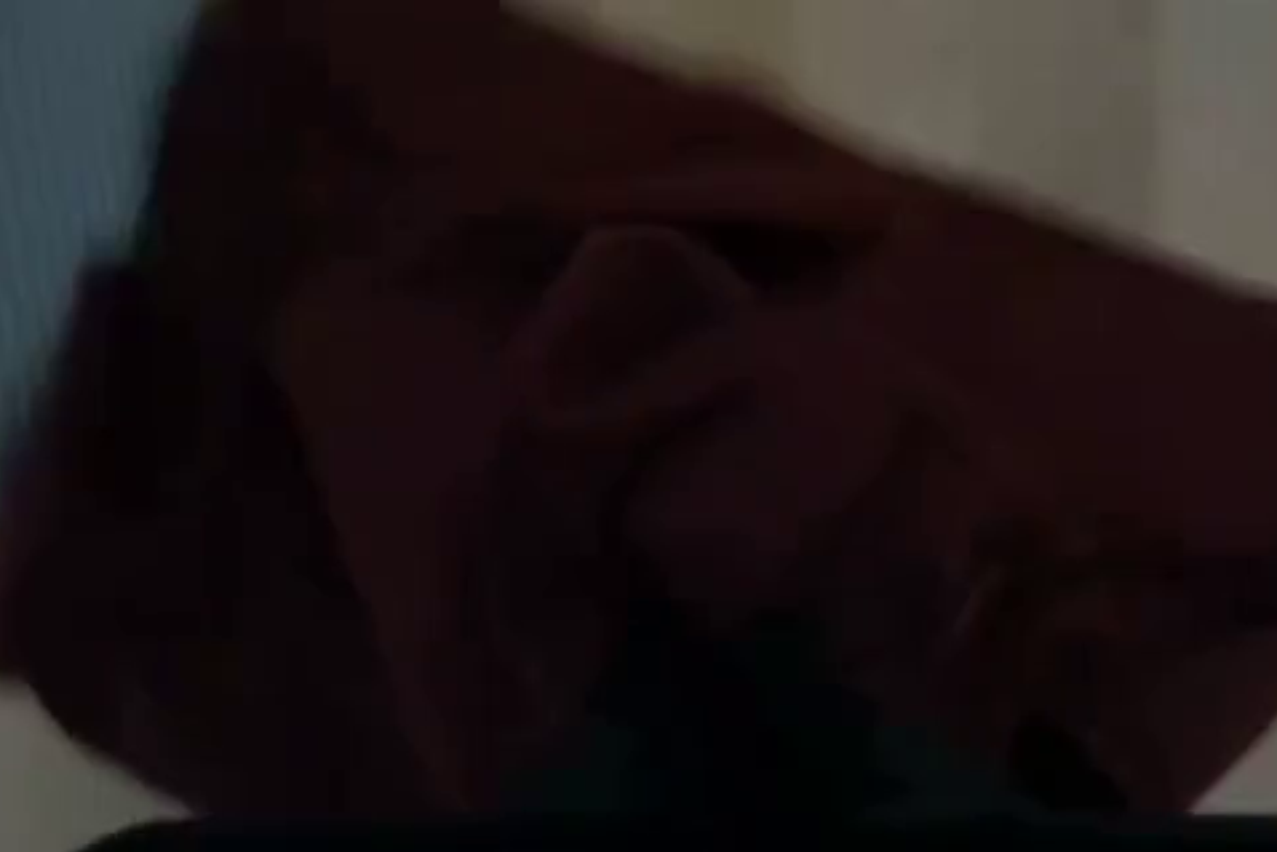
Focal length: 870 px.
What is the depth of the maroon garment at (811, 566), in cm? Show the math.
Actual size ≈ 21.5 cm
Edges: (78, 312), (1264, 724)
Apparent size = √((1264 − 78)² + (724 − 312)²) = 1256 px
Depth = focal length × actual size ÷ apparent size = 870 × 21.5 ÷ 1256 = 14.9 cm
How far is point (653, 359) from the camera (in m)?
0.150
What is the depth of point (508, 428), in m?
0.143
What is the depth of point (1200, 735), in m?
0.147
